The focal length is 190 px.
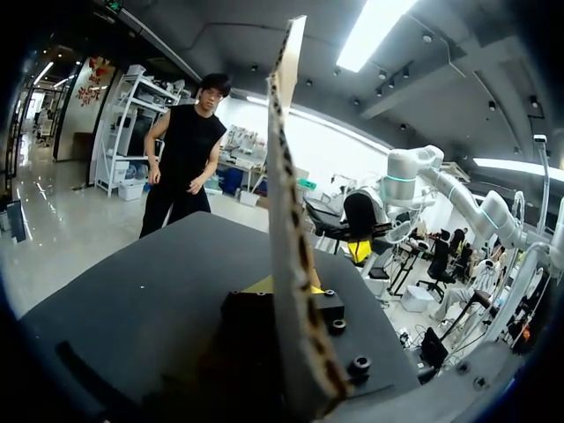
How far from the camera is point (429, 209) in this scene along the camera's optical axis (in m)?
4.517

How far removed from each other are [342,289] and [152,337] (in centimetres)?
48.3

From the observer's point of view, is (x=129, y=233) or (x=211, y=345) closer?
(x=211, y=345)

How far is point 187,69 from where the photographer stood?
2.960 metres

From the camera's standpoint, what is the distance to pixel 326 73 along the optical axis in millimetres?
3153

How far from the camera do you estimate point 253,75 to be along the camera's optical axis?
391.7 cm

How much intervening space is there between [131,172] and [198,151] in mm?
2080

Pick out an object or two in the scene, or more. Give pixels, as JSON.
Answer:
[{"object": "lid panel", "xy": [287, 175]}]

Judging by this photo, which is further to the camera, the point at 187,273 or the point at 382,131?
the point at 382,131

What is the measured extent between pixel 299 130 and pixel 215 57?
2.926 metres

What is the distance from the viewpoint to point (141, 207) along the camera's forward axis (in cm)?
203.1

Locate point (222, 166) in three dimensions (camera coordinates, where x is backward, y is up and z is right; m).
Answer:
(-4.339, 1.002, -1.502)

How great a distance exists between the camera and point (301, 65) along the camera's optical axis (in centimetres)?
313.3

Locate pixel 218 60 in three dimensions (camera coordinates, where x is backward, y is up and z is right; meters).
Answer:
(-3.259, 3.546, -1.583)

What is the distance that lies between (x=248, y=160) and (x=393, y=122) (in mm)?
4065

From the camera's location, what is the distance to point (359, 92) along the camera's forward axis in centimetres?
344.0

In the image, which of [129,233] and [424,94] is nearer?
[129,233]

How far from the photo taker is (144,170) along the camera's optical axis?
2.468 m
